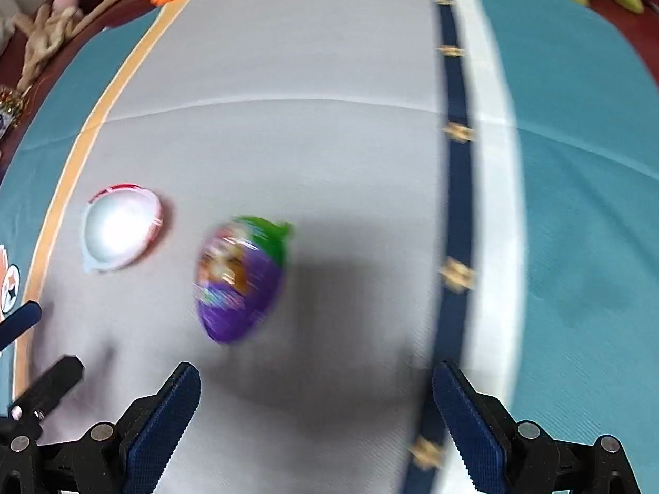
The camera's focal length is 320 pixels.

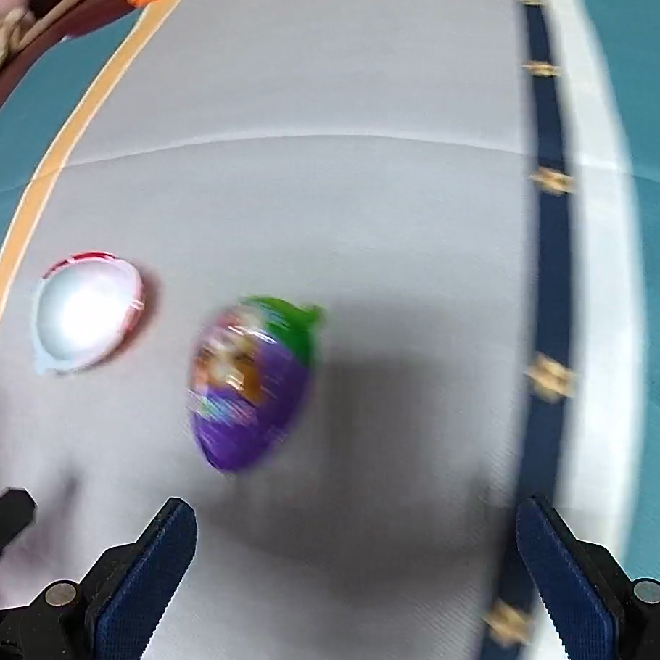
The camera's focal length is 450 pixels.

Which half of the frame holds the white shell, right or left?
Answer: left
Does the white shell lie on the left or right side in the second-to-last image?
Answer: left
